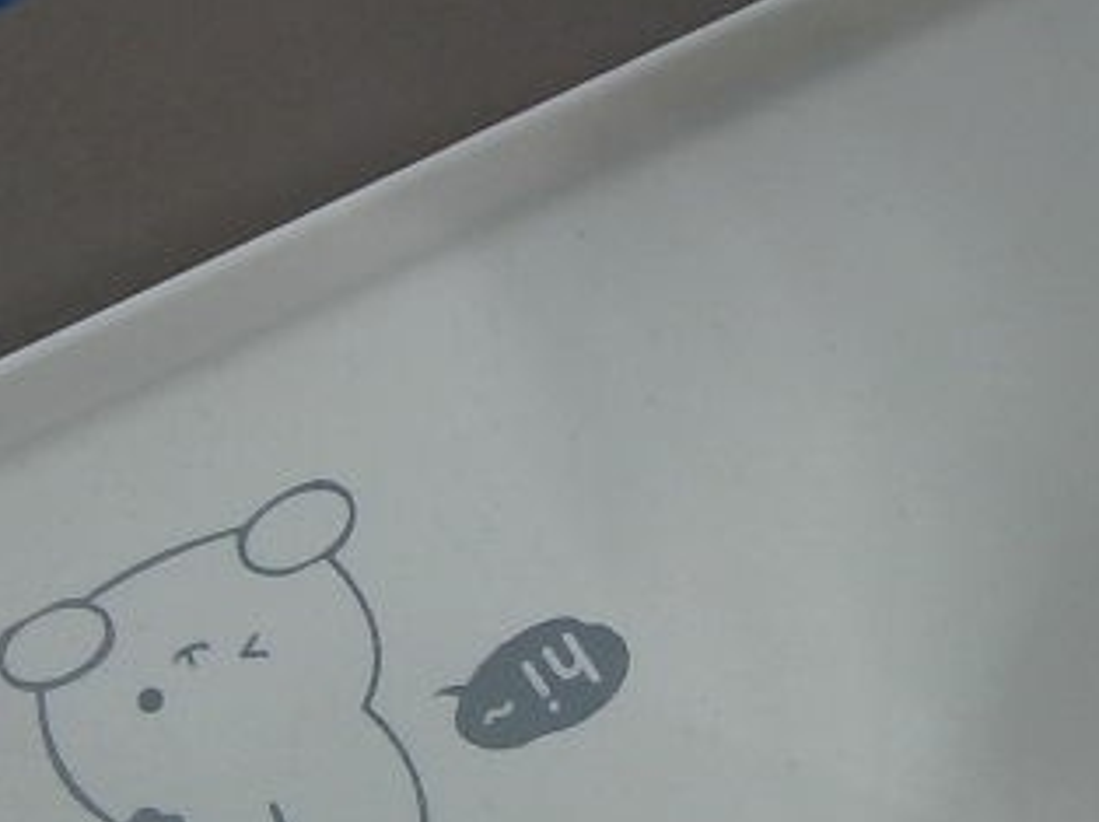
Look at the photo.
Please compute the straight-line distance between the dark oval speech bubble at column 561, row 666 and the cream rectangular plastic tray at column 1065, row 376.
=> 91 mm
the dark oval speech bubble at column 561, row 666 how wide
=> 15 mm
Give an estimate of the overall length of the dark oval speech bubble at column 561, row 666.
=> 28 mm
